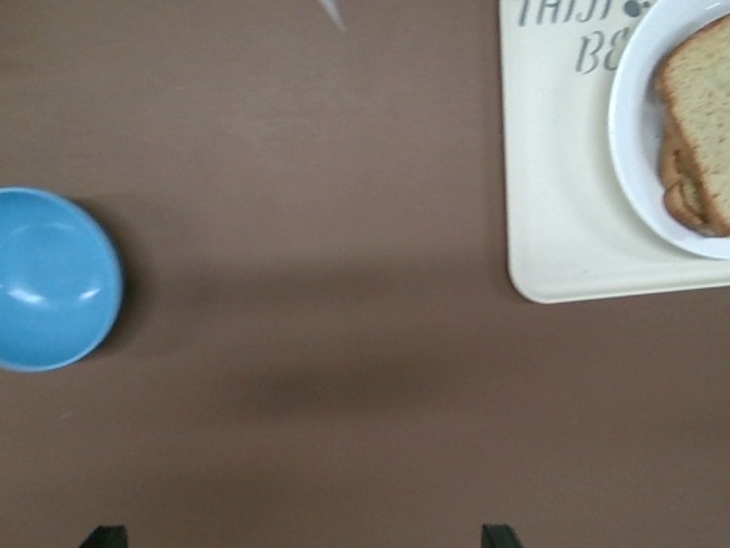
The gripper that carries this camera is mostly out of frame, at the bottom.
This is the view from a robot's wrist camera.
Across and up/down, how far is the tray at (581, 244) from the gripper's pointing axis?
20.5 cm to the right and 8.9 cm up.
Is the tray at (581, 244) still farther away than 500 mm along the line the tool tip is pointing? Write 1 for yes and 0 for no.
0
